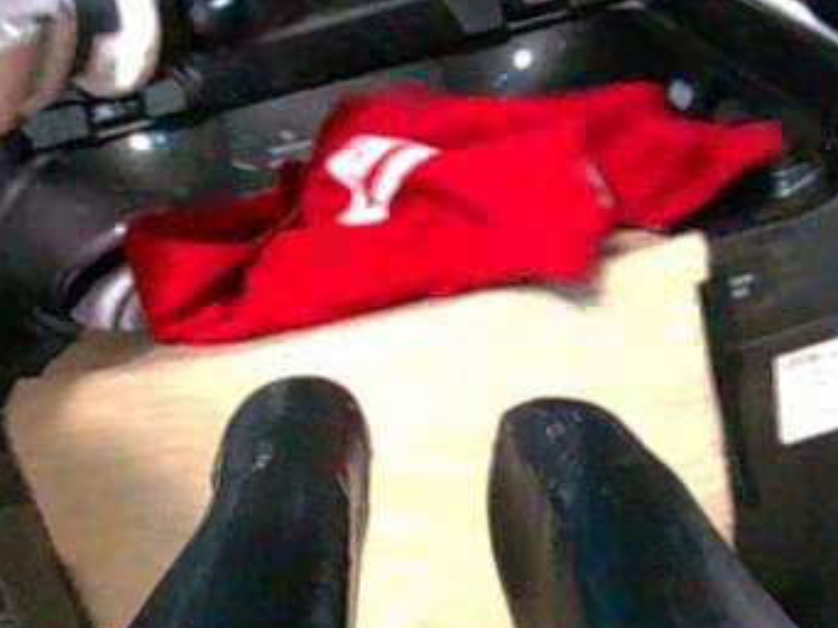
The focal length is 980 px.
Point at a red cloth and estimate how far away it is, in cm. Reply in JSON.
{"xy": [430, 197], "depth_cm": 42.7}
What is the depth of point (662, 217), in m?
0.436
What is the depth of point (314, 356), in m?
0.433
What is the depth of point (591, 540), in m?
0.076
